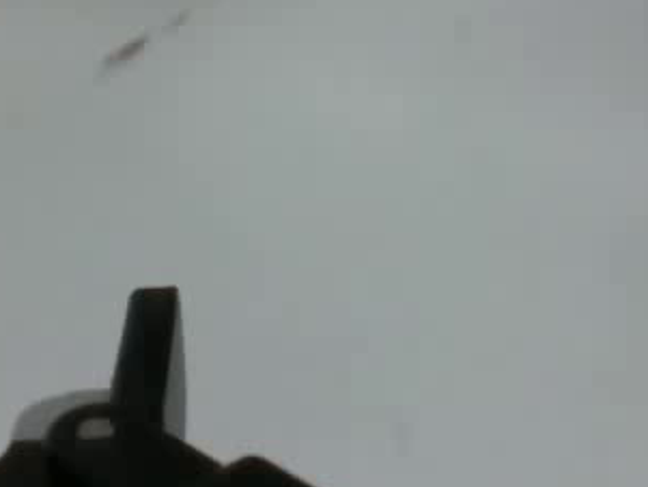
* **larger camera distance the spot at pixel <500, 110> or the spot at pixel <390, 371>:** the spot at pixel <500, 110>
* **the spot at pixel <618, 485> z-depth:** 42.9 centimetres
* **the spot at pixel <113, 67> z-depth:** 45.3 centimetres
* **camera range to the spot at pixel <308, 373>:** 41.8 centimetres
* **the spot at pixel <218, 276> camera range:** 42.6 centimetres
